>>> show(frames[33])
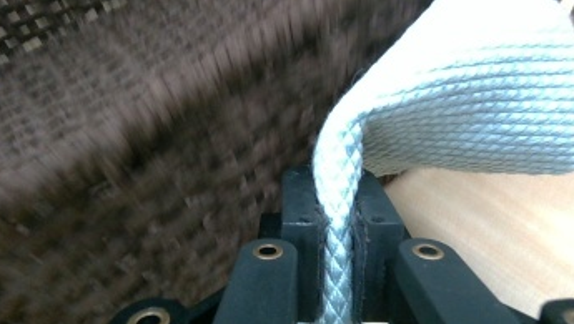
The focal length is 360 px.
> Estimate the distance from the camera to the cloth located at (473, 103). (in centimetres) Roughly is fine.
9 centimeters
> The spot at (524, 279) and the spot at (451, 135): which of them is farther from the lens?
the spot at (524, 279)
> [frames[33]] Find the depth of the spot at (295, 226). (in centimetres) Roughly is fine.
8 centimeters
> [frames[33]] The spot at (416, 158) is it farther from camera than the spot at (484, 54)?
yes
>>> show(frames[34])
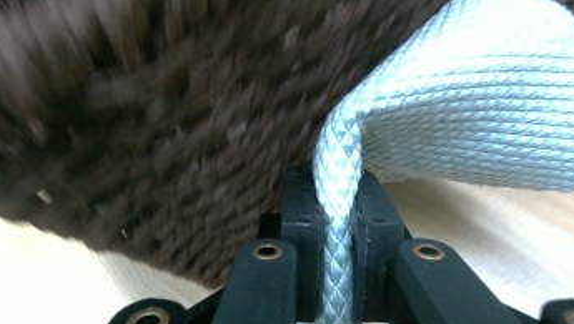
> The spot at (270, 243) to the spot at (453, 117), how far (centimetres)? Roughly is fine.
5 centimeters
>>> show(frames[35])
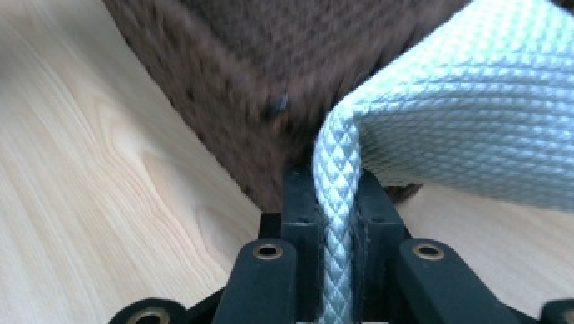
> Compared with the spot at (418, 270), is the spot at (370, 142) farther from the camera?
yes
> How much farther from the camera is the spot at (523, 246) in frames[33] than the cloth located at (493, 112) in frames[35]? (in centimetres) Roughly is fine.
8 centimeters
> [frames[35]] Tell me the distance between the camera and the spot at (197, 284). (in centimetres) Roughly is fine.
19 centimeters
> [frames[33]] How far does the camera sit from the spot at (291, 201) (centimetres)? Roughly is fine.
9 centimeters
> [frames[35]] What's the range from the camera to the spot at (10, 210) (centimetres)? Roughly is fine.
22 centimeters
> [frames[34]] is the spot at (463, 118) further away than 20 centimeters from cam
no
